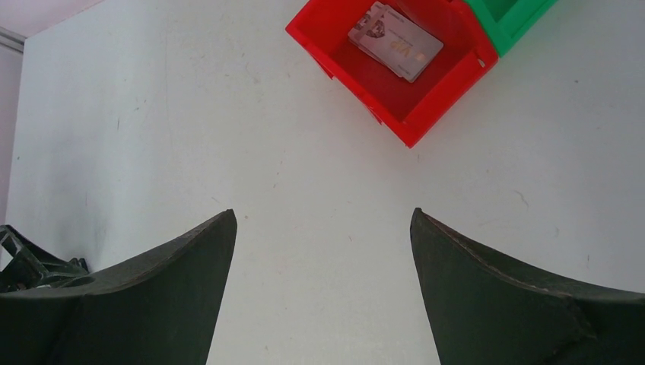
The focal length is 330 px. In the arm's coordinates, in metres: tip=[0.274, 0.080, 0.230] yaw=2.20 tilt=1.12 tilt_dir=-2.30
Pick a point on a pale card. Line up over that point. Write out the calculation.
Pale card: at (396, 42)
Spot straight below the gripper: (406, 233)
Offset right in the image ≈ 0.003 m
Offset up in the image ≈ 0.217 m
Image right, in the arm's axes = (cos(yaw), sin(yaw)) = (cos(2.20), sin(2.20)) = (-0.589, 0.808)
Image up, in the arm's axes = (-sin(yaw), cos(yaw)) = (-0.808, -0.589)
Move = offset right × image right + offset up × image up = 0.003 × (-0.589, 0.808) + 0.217 × (-0.808, -0.589) = (-0.177, -0.125) m
New position = tip + move = (0.274, 0.080) + (-0.177, -0.125) = (0.097, -0.045) m
Distance to move = √((-0.177)² + (-0.125)²) = 0.217 m
Already lined up (within 0.02 m)? 0.217 ≥ 0.02, so no
